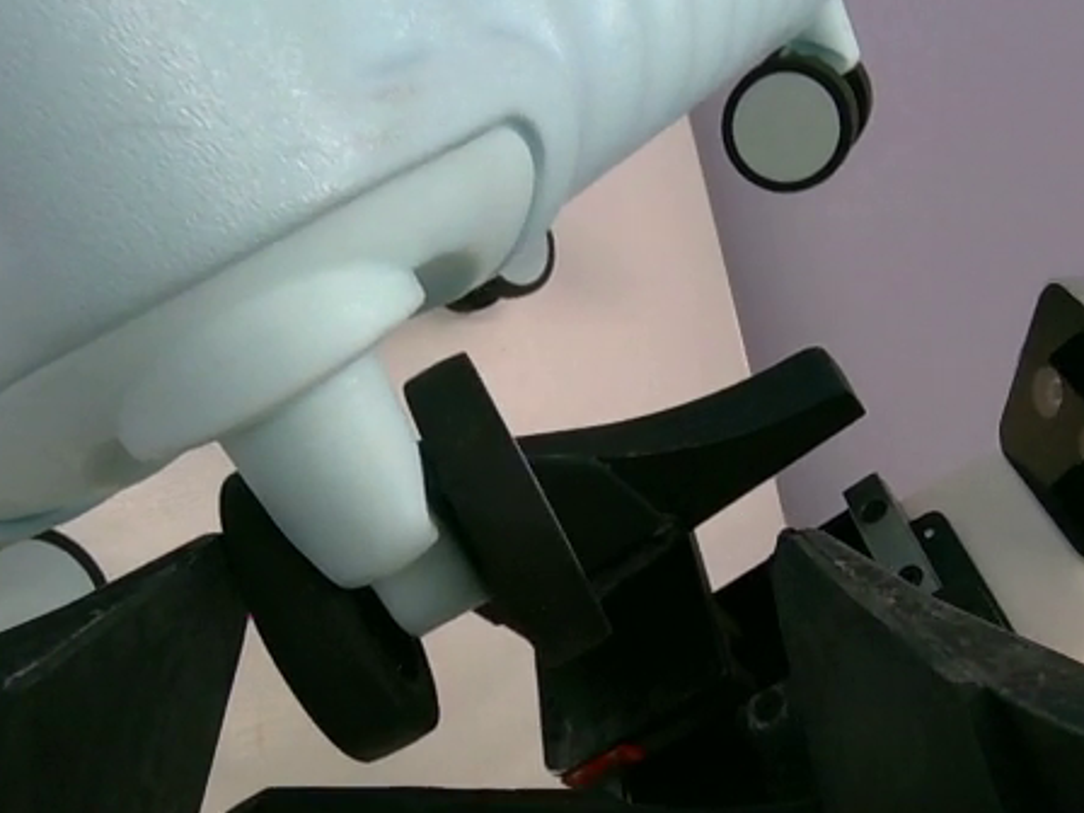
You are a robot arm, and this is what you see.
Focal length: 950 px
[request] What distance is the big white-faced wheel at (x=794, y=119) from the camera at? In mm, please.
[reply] 388
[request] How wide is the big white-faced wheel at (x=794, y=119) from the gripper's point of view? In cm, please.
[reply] 5.7
